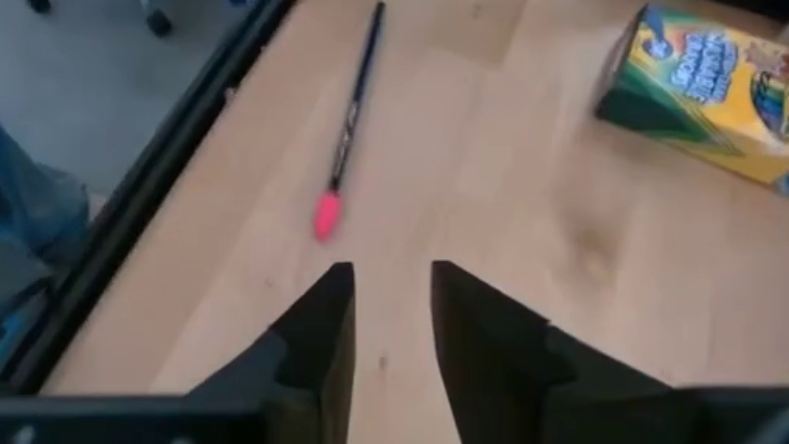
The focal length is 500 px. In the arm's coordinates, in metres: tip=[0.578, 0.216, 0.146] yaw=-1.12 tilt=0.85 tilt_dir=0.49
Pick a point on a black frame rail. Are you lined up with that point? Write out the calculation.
Black frame rail: at (168, 156)
Going straight down, the gripper lands at: (390, 385)
Gap right in the image ≈ -0.123 m
Gap up in the image ≈ 0.124 m
Image right, in the arm's axes = (cos(yaw), sin(yaw)) = (cos(-1.12), sin(-1.12)) = (0.436, -0.900)
Image up, in the arm's axes = (-sin(yaw), cos(yaw)) = (0.900, 0.436)
Move = gap right × image right + gap up × image up = -0.123 × (0.436, -0.900) + 0.124 × (0.900, 0.436) = (0.058, 0.165) m
New position = tip + move = (0.578, 0.216) + (0.058, 0.165) = (0.636, 0.381) m
Length of the move = √(0.058² + 0.165²) = 0.175 m
Lined up (within 0.02 m)? 0.175 ≥ 0.02, so no
